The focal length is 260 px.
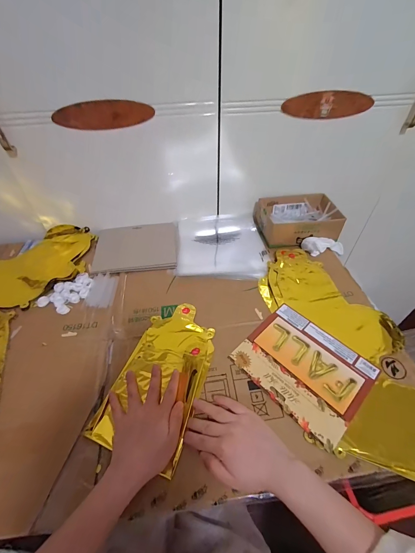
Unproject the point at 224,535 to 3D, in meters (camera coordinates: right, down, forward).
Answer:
(0.028, 0.427, 0.421)

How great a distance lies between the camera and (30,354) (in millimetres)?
454

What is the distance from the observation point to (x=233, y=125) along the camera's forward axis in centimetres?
63.8

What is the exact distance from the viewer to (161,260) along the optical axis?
2.170 feet

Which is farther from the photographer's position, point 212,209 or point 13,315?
point 212,209

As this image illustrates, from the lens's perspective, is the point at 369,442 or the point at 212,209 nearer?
the point at 369,442

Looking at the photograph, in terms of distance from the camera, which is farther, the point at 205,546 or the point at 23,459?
the point at 205,546

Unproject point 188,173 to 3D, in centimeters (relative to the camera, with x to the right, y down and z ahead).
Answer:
(-4.5, -25.2, 62.1)

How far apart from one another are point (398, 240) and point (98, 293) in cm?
131.6

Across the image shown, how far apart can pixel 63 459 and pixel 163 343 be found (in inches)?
8.12

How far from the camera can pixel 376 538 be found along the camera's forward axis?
0.257 m

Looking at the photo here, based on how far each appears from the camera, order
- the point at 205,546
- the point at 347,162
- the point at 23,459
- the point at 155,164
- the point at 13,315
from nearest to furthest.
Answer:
the point at 23,459 < the point at 205,546 < the point at 13,315 < the point at 155,164 < the point at 347,162

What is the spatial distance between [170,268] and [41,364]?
0.303 meters

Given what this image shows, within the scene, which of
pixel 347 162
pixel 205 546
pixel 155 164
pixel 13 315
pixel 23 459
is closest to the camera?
pixel 23 459

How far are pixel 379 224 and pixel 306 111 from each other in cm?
93.4

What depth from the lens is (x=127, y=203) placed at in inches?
26.50

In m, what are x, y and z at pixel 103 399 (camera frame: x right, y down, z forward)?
(-0.163, 0.193, 0.401)

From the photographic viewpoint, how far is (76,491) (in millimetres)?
335

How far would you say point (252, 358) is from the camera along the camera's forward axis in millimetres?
438

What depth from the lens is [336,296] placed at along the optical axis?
51.7 centimetres

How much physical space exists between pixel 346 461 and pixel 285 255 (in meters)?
0.396

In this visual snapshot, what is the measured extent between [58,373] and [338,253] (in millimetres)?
657

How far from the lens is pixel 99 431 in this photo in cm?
36.8
